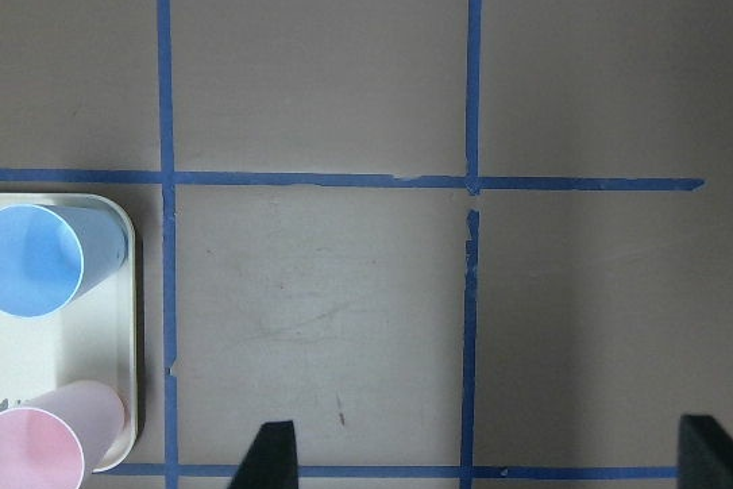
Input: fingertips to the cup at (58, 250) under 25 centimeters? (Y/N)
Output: N
